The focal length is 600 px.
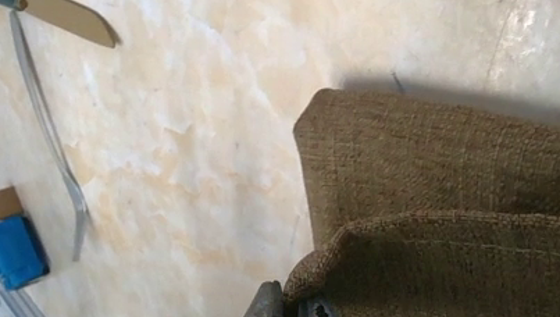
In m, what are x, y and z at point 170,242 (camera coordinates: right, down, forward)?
(-0.057, 0.044, 0.315)

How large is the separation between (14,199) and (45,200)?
3.26 inches

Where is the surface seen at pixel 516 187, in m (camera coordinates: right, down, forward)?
(0.053, 0.006, 0.131)

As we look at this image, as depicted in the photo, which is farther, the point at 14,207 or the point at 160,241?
the point at 14,207

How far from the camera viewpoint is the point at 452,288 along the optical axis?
14.2 cm

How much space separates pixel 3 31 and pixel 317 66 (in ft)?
1.056

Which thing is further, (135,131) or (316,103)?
(135,131)

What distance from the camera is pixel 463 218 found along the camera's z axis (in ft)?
0.437

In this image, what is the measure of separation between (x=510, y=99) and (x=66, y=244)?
1.340 feet

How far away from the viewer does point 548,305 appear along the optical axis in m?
0.127

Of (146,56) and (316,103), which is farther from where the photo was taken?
(146,56)

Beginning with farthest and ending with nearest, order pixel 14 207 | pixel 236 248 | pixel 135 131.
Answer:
1. pixel 14 207
2. pixel 135 131
3. pixel 236 248

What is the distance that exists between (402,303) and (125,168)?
0.709ft

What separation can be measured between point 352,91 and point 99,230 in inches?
10.71

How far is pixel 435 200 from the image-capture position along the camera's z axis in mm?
148

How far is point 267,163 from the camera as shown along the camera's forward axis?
223mm

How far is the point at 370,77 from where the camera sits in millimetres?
171

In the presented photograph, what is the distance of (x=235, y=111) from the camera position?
0.757ft

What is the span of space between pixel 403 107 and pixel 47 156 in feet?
1.144

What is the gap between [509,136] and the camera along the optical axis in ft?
0.429

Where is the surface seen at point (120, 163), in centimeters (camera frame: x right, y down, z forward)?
(-8.8, 0.3, 33.8)

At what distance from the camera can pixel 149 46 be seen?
0.888ft

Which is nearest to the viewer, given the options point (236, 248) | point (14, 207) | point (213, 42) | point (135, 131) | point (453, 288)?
point (453, 288)
